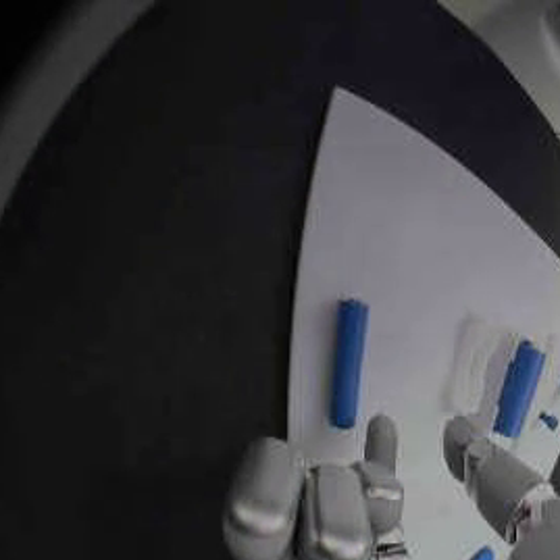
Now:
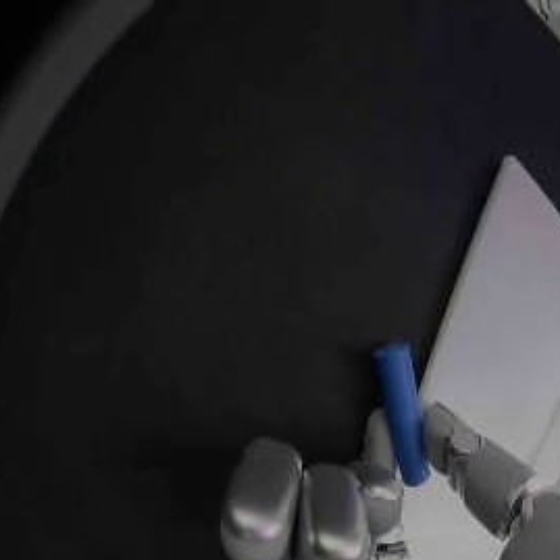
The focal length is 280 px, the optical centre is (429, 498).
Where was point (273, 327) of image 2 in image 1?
[199, 303]
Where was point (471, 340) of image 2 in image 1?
[376, 276]
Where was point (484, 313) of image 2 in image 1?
[384, 250]
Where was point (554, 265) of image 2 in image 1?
[450, 195]
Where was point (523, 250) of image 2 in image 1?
[415, 188]
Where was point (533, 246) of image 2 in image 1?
[425, 182]
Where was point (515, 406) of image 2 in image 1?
[432, 332]
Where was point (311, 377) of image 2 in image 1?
[236, 339]
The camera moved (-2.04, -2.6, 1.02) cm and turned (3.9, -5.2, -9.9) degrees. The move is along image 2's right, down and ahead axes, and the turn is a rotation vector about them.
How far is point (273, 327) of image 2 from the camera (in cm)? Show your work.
Match in image 1: (199, 303)
Lens distortion: too large to triangulate
Depth by eye ≈ 9.0 cm
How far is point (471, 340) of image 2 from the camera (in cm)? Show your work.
Match in image 1: (376, 276)
Lens distortion: too large to triangulate
Depth by eye ≈ 12.6 cm
